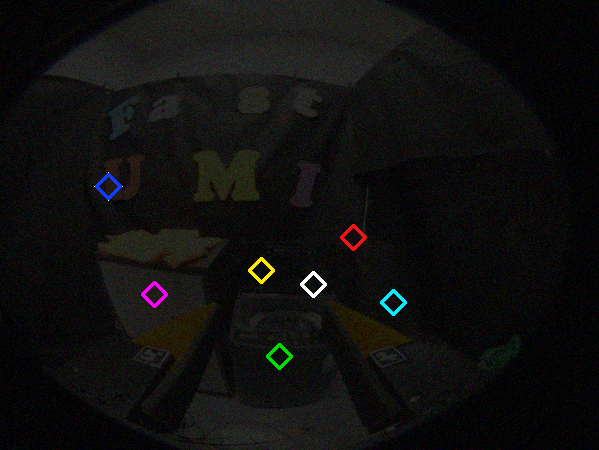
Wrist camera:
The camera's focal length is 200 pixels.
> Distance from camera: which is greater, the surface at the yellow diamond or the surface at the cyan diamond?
surface at the cyan diamond
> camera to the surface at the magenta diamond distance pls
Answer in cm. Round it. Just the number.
41
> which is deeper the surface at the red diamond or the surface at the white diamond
surface at the red diamond
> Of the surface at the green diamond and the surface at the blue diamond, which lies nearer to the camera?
surface at the green diamond
